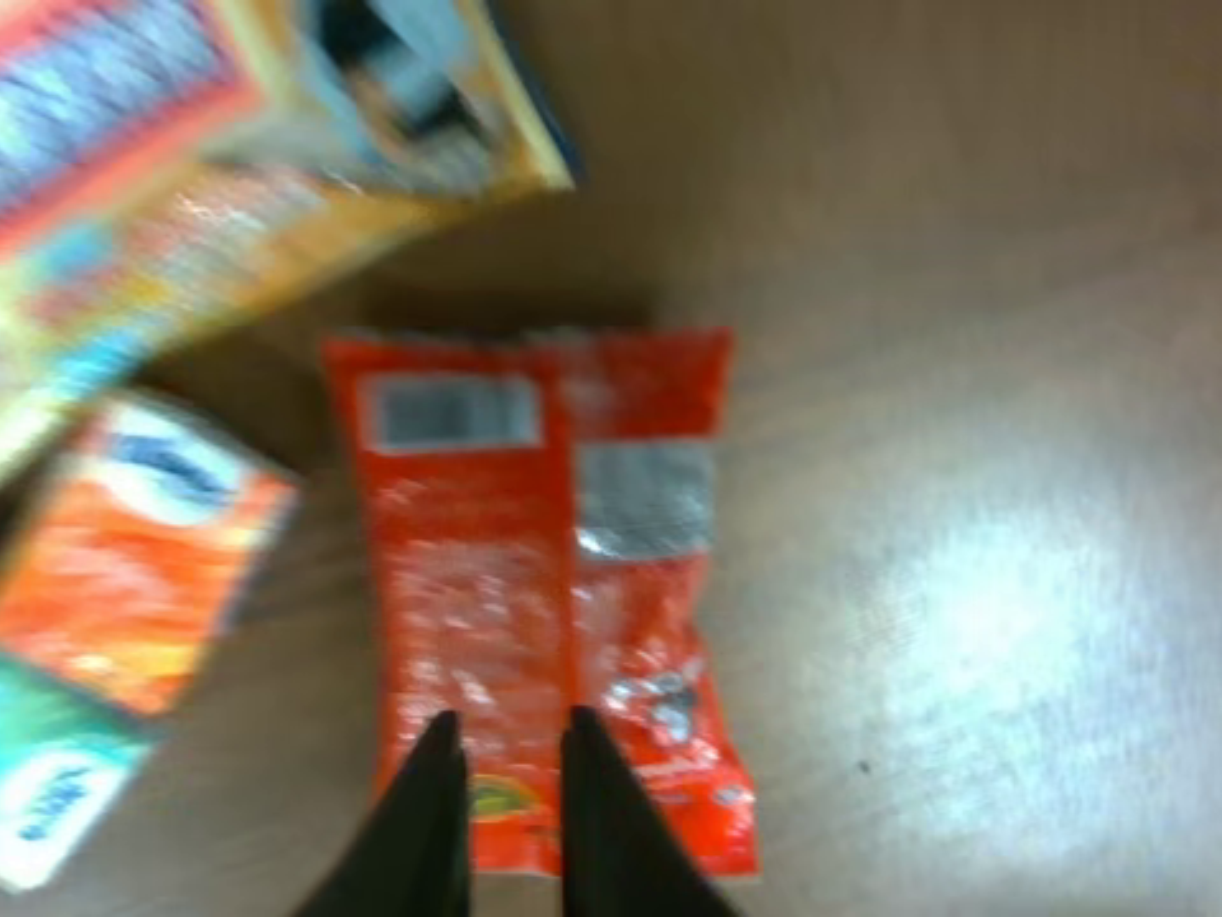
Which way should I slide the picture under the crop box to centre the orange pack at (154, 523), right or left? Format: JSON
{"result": "right"}

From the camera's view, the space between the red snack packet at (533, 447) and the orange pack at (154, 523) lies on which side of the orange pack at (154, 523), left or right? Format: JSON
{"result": "right"}

